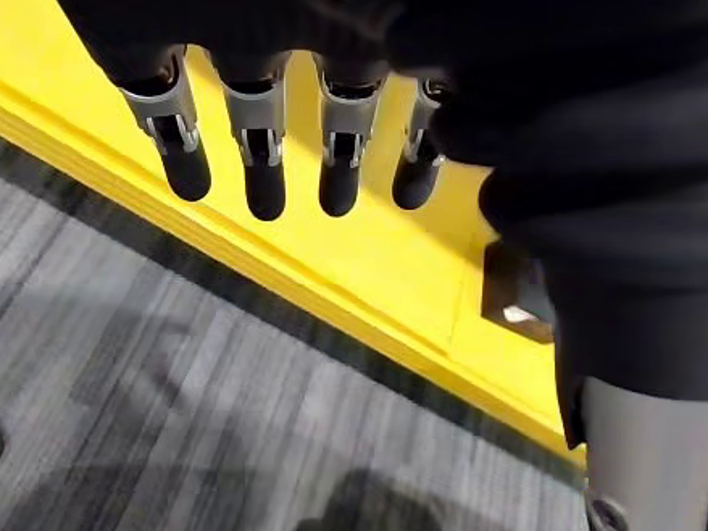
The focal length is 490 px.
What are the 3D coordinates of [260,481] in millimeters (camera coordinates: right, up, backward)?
(-113, -260, -584)

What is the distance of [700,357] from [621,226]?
25 mm

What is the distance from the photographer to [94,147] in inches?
16.86

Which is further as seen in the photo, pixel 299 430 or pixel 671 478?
pixel 299 430

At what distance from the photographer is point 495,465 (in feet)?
2.492

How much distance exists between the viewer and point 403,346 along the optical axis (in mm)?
510

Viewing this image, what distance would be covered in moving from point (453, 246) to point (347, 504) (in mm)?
357

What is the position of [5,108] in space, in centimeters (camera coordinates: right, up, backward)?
(-28.7, 12.9, -40.9)

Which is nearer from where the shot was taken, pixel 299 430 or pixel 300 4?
pixel 300 4

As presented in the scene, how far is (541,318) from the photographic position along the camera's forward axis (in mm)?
558

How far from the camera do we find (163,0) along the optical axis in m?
0.072

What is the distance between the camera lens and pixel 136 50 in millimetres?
88

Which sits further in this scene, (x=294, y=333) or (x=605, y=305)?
(x=294, y=333)

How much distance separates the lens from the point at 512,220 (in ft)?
0.222

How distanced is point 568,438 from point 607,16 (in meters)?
0.087

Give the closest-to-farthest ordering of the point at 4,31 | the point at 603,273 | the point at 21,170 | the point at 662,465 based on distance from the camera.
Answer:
the point at 603,273, the point at 662,465, the point at 4,31, the point at 21,170

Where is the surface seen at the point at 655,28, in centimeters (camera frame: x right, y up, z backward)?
(2.8, 2.2, -4.5)

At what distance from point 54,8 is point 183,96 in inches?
16.82

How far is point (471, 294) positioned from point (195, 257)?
14.07 inches

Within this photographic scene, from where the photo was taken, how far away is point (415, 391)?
29.04 inches

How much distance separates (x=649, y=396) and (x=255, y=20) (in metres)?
0.084

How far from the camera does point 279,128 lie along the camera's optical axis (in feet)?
0.501

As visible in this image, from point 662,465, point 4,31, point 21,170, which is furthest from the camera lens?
point 21,170
